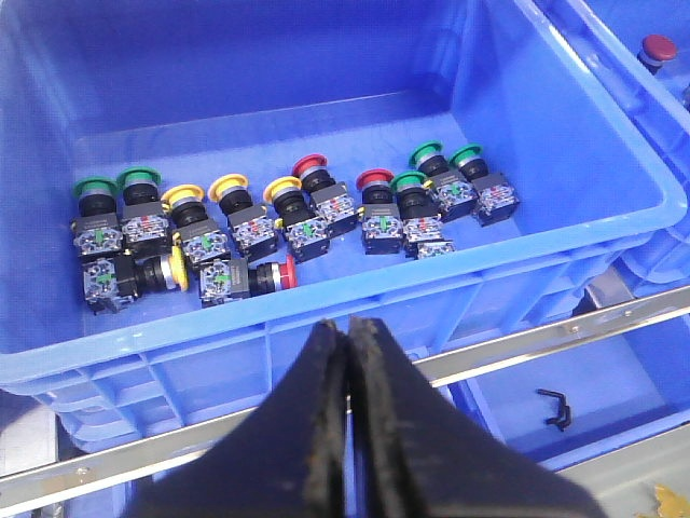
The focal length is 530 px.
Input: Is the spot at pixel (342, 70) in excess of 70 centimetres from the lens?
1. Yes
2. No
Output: 2
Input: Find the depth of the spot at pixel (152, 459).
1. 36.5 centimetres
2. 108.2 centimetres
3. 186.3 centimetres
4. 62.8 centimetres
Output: 1
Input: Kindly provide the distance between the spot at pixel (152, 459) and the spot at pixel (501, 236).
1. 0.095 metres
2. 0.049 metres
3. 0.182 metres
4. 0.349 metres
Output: 4
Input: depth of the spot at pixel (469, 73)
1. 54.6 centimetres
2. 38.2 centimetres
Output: 1
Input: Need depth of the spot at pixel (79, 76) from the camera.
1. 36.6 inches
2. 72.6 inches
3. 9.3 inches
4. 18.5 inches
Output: 4
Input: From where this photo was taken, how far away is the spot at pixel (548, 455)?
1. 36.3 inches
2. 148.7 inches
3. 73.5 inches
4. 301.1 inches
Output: 1
